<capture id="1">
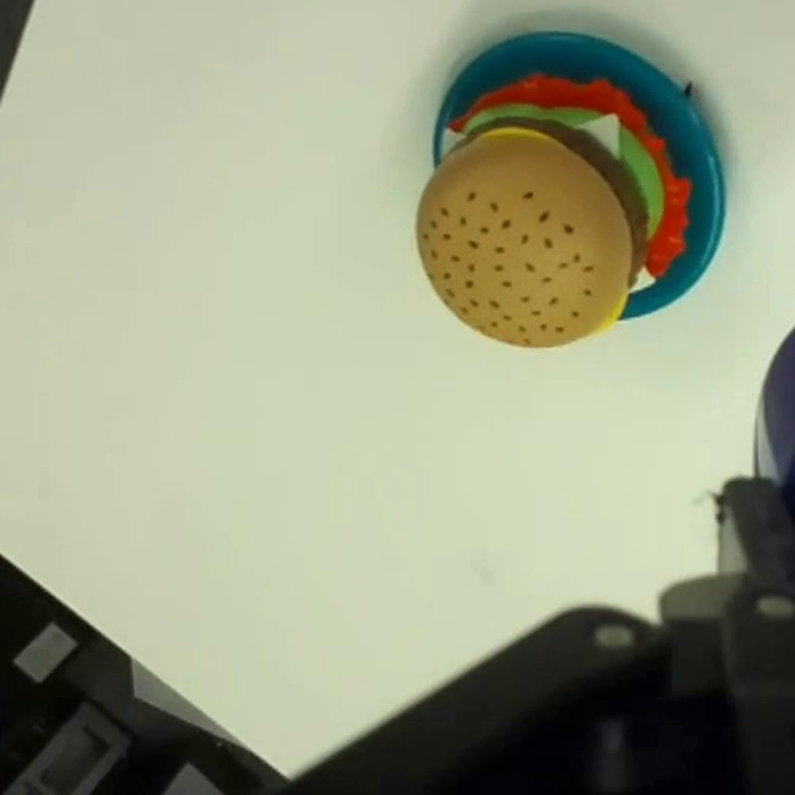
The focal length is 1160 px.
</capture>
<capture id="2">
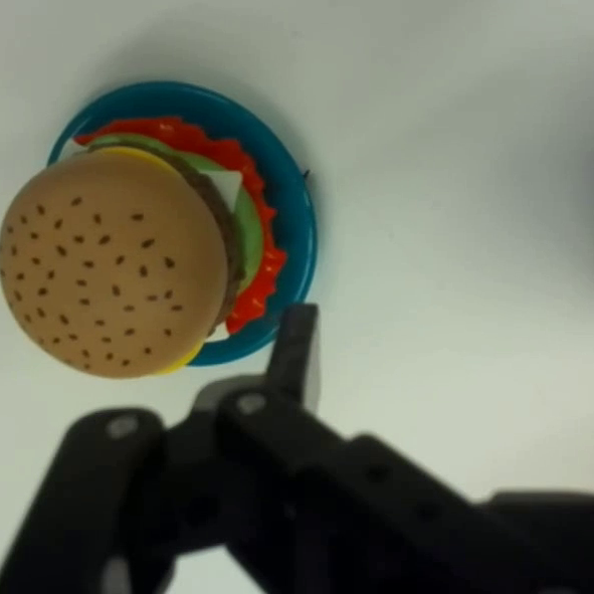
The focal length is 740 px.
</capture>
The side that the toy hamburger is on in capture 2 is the left.
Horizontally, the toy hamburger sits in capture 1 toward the right.
